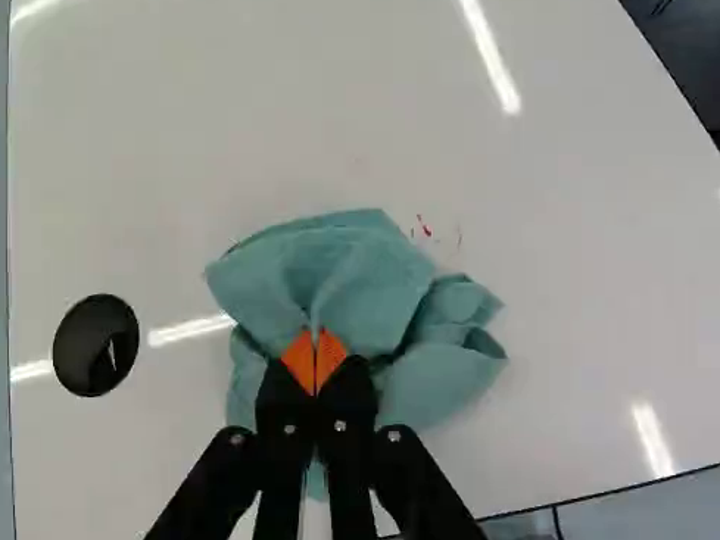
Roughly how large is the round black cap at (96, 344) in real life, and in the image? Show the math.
True size ~ 8.6 cm
Endpoints: (72, 393), (119, 299)
Apparent size = sqrt((119 - 72)**2 + (393 - 299)**2) = 105 px
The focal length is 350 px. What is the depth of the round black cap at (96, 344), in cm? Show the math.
Distance = focal length * true size / apparent size = 350 * 8.6 / 105 = 28.7 cm
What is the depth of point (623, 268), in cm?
23.1
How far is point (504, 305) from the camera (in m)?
0.240
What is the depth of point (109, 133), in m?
0.345
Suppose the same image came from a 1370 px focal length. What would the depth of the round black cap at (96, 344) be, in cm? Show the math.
Distance = focal length * true size / apparent size = 1370 * 8.6 / 105 = 112.2 cm
